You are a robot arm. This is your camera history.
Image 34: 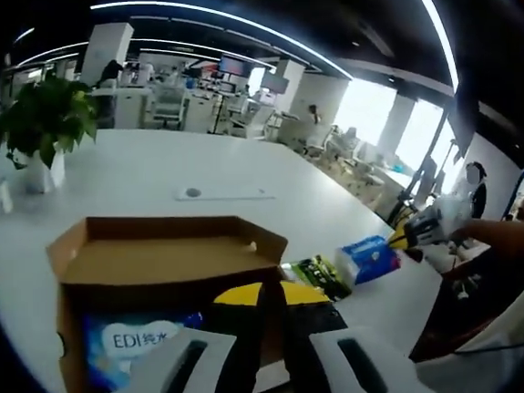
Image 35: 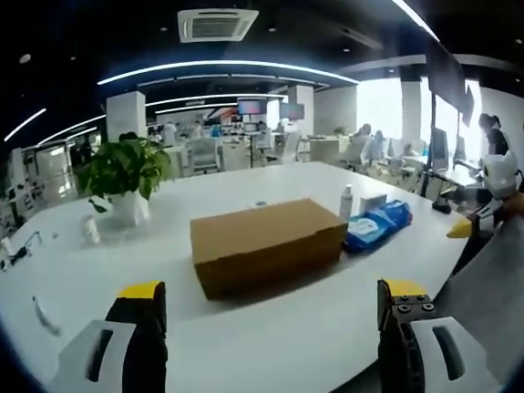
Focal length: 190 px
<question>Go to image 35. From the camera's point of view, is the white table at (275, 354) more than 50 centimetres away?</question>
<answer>Nope.</answer>
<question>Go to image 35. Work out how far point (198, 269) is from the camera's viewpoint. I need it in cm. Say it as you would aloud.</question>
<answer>Twenty-seven centimetres.</answer>
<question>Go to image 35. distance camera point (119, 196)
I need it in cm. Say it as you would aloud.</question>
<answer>Forty-nine centimetres.</answer>
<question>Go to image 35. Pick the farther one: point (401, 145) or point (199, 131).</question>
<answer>Point (199, 131).</answer>
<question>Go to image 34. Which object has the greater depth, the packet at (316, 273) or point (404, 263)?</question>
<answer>Point (404, 263).</answer>
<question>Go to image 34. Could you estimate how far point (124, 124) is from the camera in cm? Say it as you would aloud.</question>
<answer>Two hundred twenty centimetres.</answer>
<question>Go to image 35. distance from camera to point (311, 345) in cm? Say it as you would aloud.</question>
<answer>Twenty-one centimetres.</answer>
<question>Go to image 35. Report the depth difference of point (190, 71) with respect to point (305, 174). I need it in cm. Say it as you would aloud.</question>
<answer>Two hundred eighty-eight centimetres.</answer>
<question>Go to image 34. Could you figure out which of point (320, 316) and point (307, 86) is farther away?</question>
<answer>Point (307, 86).</answer>
